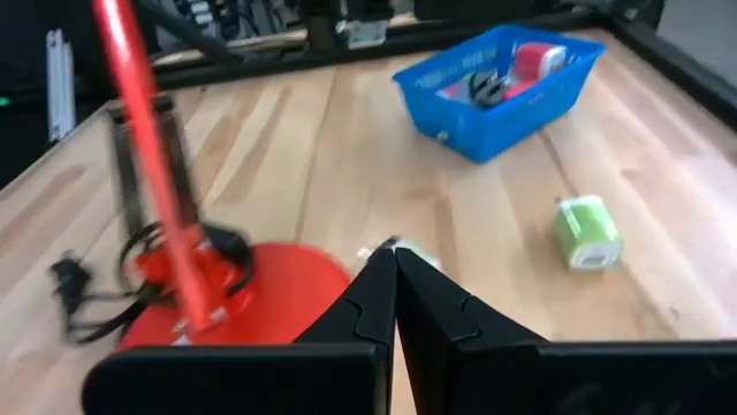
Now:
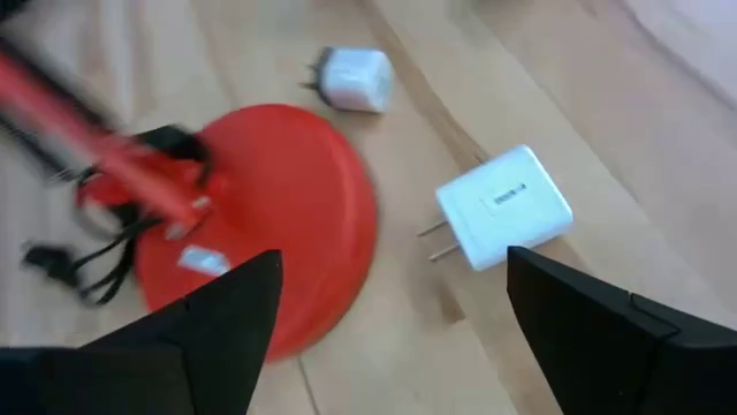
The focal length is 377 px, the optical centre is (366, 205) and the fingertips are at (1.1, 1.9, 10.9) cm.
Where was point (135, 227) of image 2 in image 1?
[153, 295]
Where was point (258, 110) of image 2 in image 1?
[312, 253]
